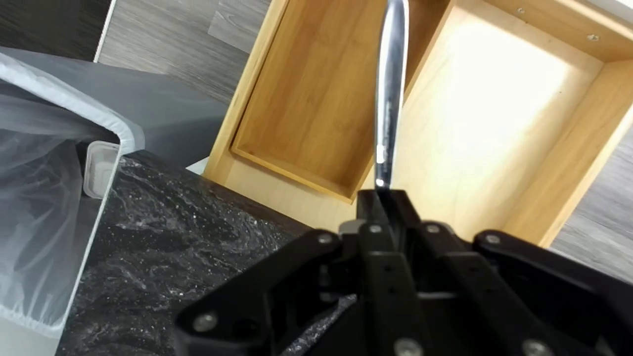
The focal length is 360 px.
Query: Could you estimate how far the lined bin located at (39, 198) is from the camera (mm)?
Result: Roughly 711 mm.
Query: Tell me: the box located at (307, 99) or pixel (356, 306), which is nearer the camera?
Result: Pixel (356, 306).
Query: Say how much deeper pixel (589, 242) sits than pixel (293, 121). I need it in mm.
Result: Roughly 774 mm.
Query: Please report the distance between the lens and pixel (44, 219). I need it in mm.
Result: Roughly 691 mm.
